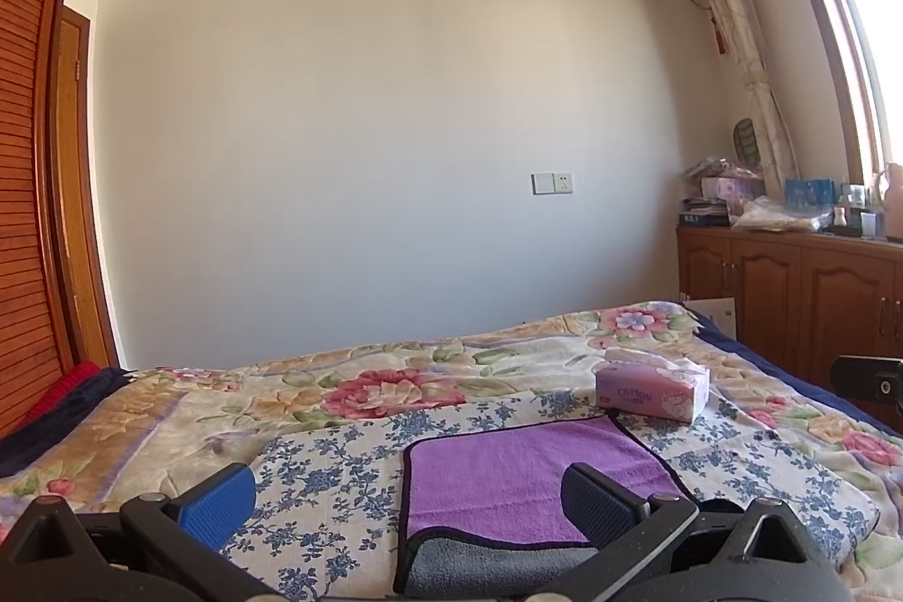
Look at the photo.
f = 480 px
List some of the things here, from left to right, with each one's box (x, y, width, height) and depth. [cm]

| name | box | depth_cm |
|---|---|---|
| red cloth | [20, 361, 82, 64] | 87.9 |
| wooden door | [53, 7, 65, 360] | 160.0 |
| purple towel | [401, 416, 282, 129] | 48.5 |
| white wall socket | [531, 173, 25, 21] | 176.1 |
| white wall socket | [553, 173, 20, 21] | 176.2 |
| pink tissue box | [595, 361, 114, 62] | 55.8 |
| wooden door | [678, 229, 53, 70] | 164.3 |
| clear plastic bag | [680, 156, 83, 40] | 154.5 |
| wooden door | [732, 239, 69, 133] | 127.1 |
| clear plastic bag | [732, 197, 101, 36] | 128.0 |

